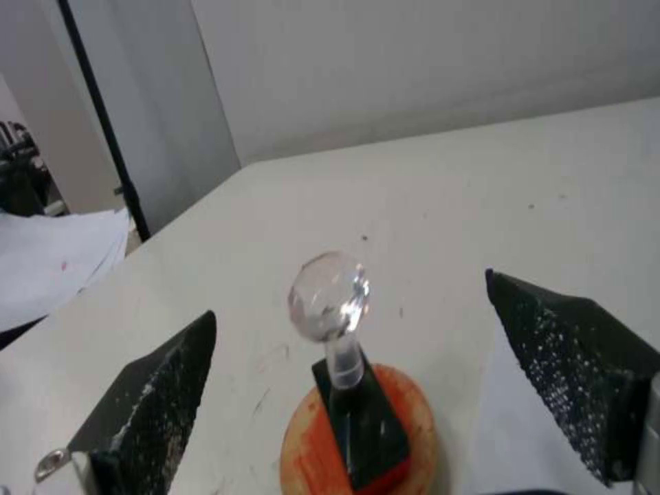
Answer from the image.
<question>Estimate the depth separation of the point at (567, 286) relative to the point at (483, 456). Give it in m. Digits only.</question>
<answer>0.050</answer>
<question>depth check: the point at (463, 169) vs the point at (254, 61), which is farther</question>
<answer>point at (254, 61)</answer>
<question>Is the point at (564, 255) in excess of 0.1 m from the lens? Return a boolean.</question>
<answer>true</answer>
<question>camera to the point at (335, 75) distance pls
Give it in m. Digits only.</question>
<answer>0.482</answer>
